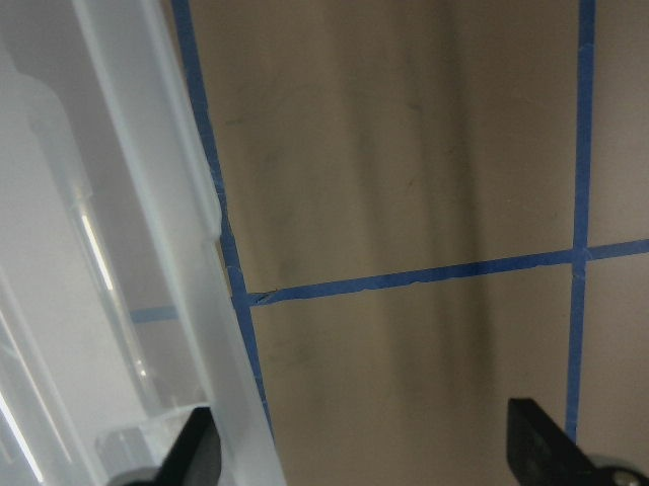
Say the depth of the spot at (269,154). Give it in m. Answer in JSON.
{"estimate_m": 0.296}
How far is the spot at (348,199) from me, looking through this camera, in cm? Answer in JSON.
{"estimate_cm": 30.8}
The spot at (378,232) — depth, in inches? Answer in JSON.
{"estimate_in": 12.4}
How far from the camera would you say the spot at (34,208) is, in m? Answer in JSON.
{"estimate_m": 0.295}
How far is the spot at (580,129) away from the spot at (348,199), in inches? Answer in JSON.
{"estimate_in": 6.1}
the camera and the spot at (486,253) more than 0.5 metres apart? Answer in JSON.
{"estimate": false}
